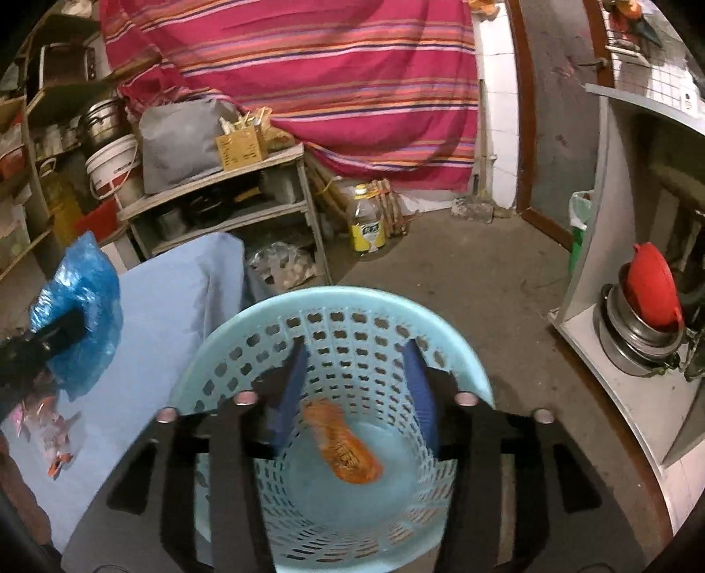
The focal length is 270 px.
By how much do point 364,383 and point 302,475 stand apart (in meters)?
0.151

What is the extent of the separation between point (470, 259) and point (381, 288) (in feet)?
1.433

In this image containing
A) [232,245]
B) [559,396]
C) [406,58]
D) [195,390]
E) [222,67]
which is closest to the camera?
[195,390]

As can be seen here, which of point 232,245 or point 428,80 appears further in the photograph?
point 428,80

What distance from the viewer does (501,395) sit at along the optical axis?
0.621m

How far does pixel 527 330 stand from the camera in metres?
0.771

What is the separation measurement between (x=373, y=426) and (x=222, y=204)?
3.079 ft

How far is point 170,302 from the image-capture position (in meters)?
0.331

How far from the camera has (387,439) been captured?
1.091ft

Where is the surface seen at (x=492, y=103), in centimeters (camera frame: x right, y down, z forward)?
(81.8, -103.3, 117.7)

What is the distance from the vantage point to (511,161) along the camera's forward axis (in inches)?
50.35

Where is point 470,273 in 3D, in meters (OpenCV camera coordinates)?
(0.495, -0.033, 1.067)

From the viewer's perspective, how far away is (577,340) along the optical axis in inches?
21.03

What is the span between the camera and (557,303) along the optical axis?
2.728 feet

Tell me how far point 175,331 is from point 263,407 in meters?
0.278

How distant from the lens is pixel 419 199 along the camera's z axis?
57.53 inches

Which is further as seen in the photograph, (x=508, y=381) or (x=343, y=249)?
(x=343, y=249)

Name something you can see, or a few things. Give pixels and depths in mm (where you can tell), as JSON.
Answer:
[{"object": "orange crinkled snack wrapper", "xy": [346, 445]}, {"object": "round light-blue perforated plastic basket", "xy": [335, 308], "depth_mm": 273}]
